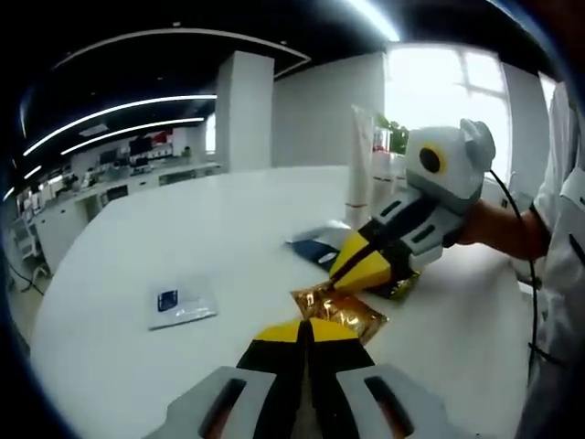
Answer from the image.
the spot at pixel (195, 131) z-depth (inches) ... 169
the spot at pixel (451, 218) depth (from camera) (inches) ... 5
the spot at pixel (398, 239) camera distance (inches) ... 6
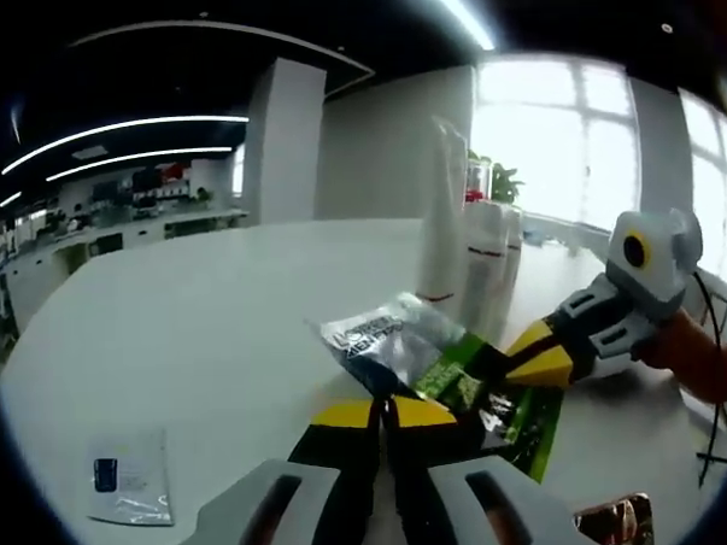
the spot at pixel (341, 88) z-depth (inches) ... 109
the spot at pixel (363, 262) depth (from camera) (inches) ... 17
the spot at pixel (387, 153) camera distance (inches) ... 107
